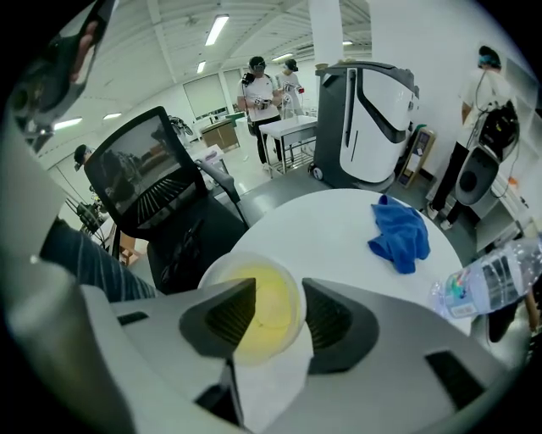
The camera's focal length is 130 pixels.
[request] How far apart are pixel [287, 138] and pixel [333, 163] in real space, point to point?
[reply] 52.6 centimetres
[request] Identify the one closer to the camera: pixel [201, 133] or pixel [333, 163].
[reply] Pixel [333, 163]
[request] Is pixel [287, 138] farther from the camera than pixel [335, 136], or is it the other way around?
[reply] Pixel [287, 138]
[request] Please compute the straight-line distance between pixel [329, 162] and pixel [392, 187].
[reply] 79.0 centimetres
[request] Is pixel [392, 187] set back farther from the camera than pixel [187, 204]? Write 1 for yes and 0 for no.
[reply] 1
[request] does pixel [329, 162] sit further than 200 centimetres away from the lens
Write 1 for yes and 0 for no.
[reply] 0
